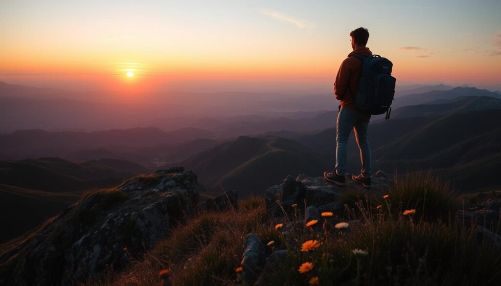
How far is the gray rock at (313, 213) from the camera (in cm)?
481.2
